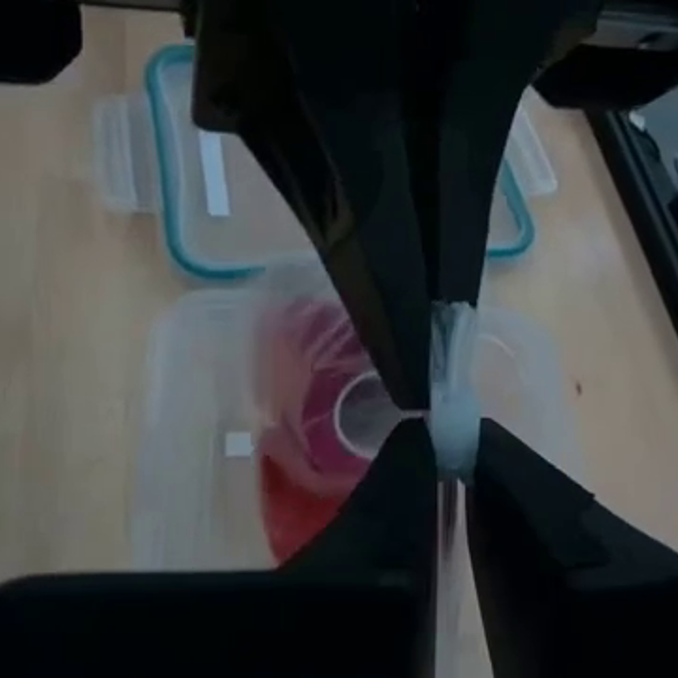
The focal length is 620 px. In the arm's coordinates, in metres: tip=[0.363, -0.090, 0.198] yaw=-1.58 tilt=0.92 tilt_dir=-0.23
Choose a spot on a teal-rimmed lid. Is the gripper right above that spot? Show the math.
Teal-rimmed lid: at (277, 223)
Spot straight below the gripper: (296, 600)
Error right in the picture ≈ -0.030 m
Error up in the picture ≈ 0.205 m
Picture right, in the arm's axes = (cos(yaw), sin(yaw)) = (cos(-1.58), sin(-1.58)) = (-0.009, -1.000)
Picture up, in the arm's axes = (-sin(yaw), cos(yaw)) = (1.000, -0.009)
Move = error right · picture right + error up · picture up = -0.030 · (-0.009, -1.000) + 0.205 · (1.000, -0.009) = (0.205, 0.028) m
Goal = tip + move = (0.363, -0.090) + (0.205, 0.028) = (0.568, -0.062) m
Length of the move = √(0.205² + 0.028²) = 0.207 m
Lined up (within 0.02 m)? 0.207 ≥ 0.02, so no
